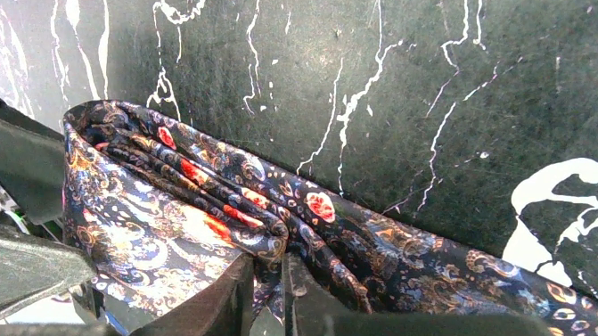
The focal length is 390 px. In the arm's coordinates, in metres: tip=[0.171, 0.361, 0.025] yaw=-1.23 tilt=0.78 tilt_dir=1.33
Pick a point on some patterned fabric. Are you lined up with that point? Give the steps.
Patterned fabric: at (176, 201)
Where the gripper would land if it went straight down: (266, 260)
Offset right in the image ~ -0.024 m
Offset up in the image ~ 0.025 m
Image right, in the arm's axes = (cos(yaw), sin(yaw)) = (cos(-1.23), sin(-1.23)) = (0.334, -0.942)
Image up, in the arm's axes = (-sin(yaw), cos(yaw)) = (0.942, 0.334)
Move = offset right * image right + offset up * image up = -0.024 * (0.334, -0.942) + 0.025 * (0.942, 0.334) = (0.016, 0.031) m
New position = tip + move = (0.171, 0.361) + (0.016, 0.031) = (0.187, 0.392) m
Length of the move = sqrt(0.016**2 + 0.031**2) = 0.035 m
Lined up (within 0.02 m)? 0.035 >= 0.02, so no
